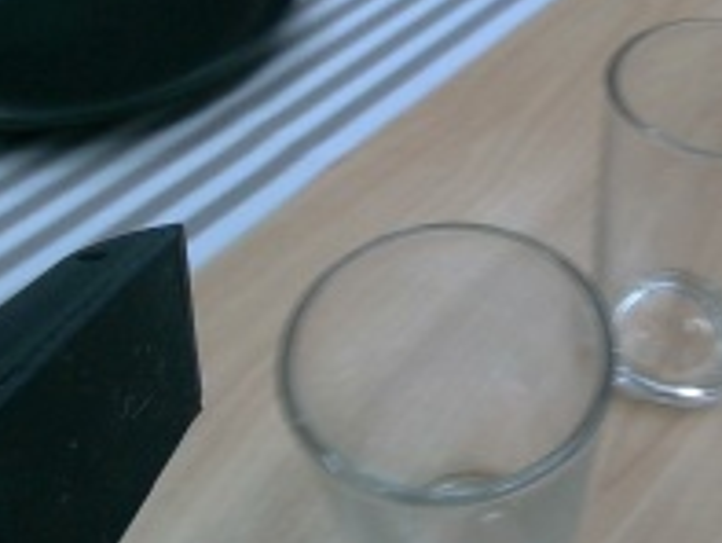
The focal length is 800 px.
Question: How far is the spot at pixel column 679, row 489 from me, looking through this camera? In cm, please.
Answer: 23.6 centimetres.

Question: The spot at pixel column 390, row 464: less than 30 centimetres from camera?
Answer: Yes.

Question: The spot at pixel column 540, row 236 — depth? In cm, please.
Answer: 31.2 centimetres.

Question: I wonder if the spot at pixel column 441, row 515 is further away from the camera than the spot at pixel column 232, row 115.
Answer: No.

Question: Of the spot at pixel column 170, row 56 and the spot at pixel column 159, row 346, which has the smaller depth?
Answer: The spot at pixel column 159, row 346.

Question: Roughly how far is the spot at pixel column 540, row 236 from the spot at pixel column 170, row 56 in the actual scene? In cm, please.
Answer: 21.7 centimetres.

